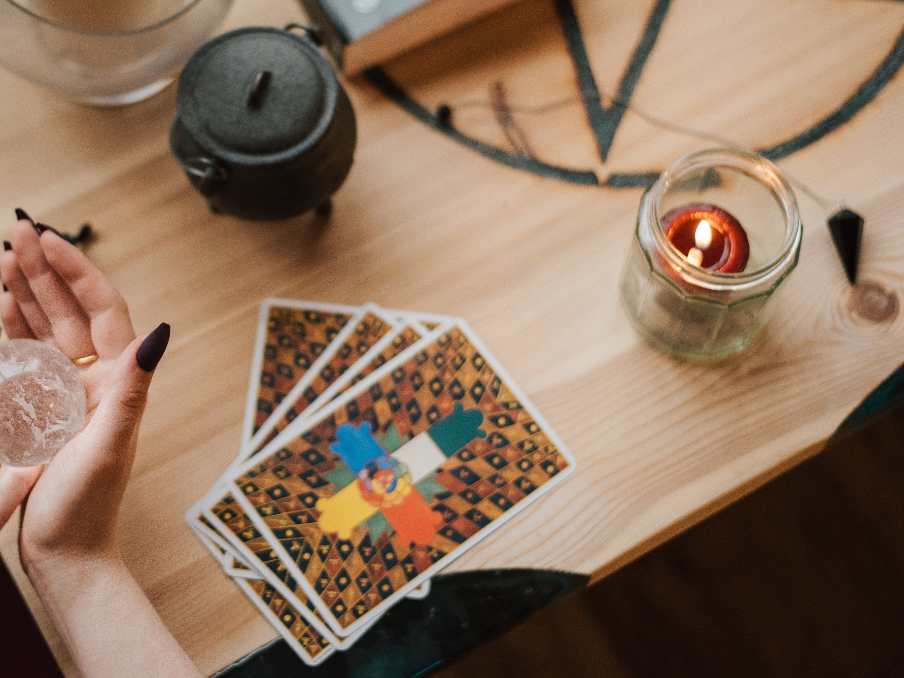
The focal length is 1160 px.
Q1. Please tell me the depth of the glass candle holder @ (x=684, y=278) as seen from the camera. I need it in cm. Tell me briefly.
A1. 43.1 cm, roughly.

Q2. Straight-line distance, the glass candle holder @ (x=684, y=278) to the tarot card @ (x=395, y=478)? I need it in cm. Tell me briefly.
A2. 13.9 cm or so.

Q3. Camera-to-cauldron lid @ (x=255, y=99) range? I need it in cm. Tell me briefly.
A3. Roughly 43.7 cm.

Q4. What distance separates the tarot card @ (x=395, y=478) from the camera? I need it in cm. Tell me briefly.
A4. About 47.3 cm.

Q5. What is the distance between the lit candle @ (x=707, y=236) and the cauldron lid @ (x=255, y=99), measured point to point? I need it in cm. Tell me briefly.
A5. About 18.2 cm, straight-line.

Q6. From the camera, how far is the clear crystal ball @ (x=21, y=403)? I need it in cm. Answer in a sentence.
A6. That's 43.5 cm.

